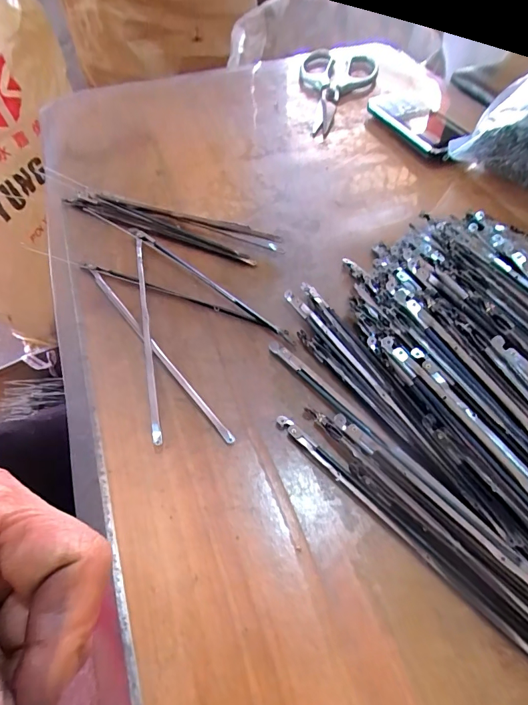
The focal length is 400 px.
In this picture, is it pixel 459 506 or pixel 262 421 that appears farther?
pixel 262 421

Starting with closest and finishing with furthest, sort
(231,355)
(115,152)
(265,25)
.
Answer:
(231,355), (115,152), (265,25)

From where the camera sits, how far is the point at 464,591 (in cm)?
18.5

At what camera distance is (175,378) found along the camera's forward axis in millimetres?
254

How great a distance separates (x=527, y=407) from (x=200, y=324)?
19.8 cm

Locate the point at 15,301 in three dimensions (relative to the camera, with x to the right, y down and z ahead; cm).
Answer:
(-51.4, -10.5, 83.1)

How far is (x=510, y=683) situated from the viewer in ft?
0.547

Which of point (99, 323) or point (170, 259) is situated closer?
point (99, 323)

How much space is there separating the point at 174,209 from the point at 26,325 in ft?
2.481

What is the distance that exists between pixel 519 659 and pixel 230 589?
0.417 feet

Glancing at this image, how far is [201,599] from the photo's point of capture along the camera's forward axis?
0.186m

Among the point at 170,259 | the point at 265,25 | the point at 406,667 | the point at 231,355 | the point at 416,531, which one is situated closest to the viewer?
the point at 406,667

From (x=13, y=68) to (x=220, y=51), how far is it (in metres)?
0.421

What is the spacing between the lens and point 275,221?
1.145 feet

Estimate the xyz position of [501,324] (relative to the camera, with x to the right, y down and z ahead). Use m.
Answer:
(0.131, -0.015, 0.223)

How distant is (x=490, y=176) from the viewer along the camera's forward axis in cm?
38.6

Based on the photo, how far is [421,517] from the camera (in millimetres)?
198

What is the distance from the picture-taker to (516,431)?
0.651 ft

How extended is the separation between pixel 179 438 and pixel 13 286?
729mm

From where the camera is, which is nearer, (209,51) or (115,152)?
(115,152)

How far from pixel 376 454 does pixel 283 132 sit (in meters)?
0.371

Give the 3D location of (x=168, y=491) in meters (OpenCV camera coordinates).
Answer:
(-0.051, 0.075, 0.215)

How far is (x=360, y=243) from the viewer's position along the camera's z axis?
33.0 centimetres
